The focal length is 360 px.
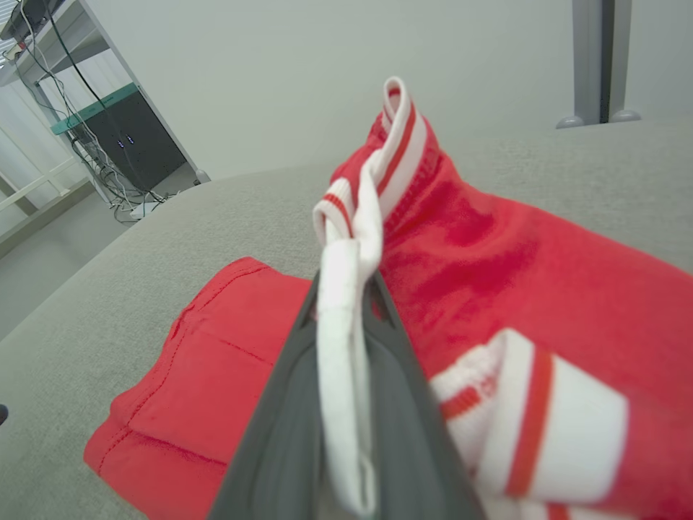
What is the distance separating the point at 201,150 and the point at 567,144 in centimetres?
98.8

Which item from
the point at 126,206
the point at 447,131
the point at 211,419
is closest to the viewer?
the point at 211,419

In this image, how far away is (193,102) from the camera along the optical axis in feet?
2.948

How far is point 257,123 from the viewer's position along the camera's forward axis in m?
0.845

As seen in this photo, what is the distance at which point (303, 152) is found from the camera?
33.11 inches

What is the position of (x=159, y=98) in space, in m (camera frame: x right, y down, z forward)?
(-0.505, -0.437, 0.949)

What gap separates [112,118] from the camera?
1.593 metres

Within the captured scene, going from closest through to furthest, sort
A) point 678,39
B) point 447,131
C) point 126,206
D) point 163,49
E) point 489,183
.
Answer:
point 489,183, point 678,39, point 447,131, point 163,49, point 126,206

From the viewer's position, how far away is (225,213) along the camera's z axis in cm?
41.8

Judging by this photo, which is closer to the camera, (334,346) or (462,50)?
(334,346)

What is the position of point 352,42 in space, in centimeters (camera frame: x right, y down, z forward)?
(1.0, -37.6, 60.5)

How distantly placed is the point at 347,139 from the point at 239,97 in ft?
0.929

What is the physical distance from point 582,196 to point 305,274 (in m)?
0.186

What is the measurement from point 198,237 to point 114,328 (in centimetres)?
12.6

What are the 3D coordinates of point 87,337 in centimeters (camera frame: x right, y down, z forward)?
(-22.7, 6.8, 30.9)

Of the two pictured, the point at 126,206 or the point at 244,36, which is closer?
the point at 244,36

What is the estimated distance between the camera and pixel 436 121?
0.631m

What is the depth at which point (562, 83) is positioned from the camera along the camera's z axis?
50.6 centimetres

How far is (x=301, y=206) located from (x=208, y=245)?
0.102 meters

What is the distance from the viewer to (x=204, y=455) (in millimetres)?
160

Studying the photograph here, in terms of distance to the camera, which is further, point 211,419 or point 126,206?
point 126,206

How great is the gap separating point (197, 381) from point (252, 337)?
0.036m

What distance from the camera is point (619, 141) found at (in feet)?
0.829
